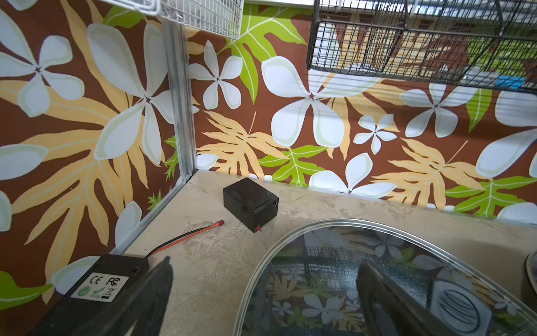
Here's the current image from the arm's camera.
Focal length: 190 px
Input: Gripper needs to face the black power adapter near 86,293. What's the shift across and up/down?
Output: Left 21.8 centimeters, down 14.5 centimeters
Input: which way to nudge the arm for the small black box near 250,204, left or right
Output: Left
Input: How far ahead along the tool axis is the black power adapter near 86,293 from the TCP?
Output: 7.6 centimeters
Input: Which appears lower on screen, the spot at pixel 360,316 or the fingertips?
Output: The spot at pixel 360,316
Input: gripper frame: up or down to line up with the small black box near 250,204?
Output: Down
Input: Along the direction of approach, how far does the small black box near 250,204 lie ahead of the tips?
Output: 23.1 centimeters
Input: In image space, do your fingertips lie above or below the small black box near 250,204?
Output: Below
